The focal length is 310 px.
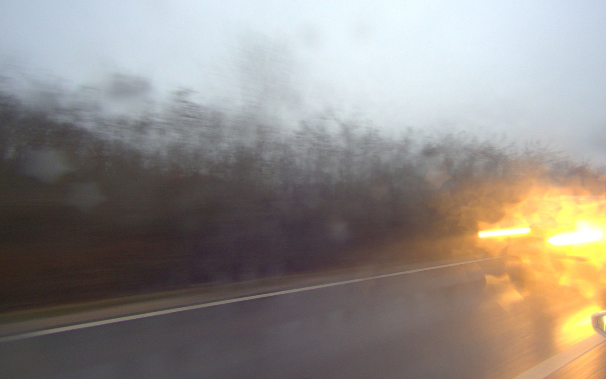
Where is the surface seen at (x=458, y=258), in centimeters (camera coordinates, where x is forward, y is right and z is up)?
(827, 407, -171)

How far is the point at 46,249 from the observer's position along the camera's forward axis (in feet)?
23.5

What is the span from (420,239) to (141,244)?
10876 millimetres

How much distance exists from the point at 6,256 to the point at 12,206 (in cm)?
104

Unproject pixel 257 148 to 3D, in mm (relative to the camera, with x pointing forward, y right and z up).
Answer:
(9706, -1491, 1290)

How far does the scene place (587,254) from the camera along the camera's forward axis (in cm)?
663

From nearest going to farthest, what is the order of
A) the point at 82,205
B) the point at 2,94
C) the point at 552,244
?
the point at 552,244 → the point at 82,205 → the point at 2,94

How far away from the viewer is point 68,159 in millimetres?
15904

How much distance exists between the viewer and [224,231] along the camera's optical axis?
9.40 meters

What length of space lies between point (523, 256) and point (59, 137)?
1958 centimetres

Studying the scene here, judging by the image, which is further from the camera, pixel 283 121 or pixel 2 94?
pixel 2 94

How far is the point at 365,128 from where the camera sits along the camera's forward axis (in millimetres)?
25364

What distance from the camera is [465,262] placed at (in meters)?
7.59

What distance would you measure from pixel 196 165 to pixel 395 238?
26.2 ft

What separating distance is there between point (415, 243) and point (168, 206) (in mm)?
10032

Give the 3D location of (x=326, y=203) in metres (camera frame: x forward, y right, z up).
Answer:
(11.34, 0.77, -0.41)

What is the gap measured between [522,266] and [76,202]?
10690 mm

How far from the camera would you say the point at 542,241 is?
23.8ft

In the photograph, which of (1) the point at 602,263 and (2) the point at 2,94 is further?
(2) the point at 2,94

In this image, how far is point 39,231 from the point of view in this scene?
710cm

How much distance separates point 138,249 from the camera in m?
7.98

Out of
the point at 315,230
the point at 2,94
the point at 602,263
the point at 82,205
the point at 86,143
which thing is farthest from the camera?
the point at 86,143

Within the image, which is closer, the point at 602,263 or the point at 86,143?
the point at 602,263
